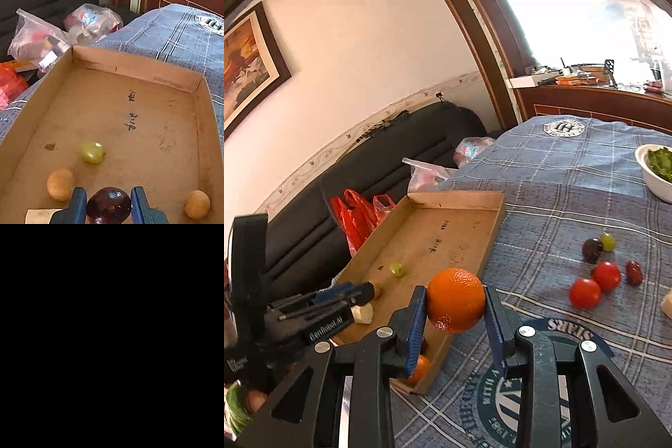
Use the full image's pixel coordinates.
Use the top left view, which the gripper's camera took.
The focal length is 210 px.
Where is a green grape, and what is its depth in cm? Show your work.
Location: (93, 152)
Edges: (81, 150), (105, 156)
Size in the image = √((105 − 81)² + (156 − 150)²) = 25 px
True size ≈ 2.4 cm
Depth = focal length × true size / size in the image = 210 × 2.4 / 25 = 20.2 cm
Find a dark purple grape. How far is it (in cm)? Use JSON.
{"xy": [109, 212], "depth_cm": 11.4}
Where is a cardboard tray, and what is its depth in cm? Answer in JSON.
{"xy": [212, 120], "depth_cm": 23.2}
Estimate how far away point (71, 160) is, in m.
0.21
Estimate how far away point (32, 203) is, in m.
0.18
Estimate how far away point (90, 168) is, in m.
0.21
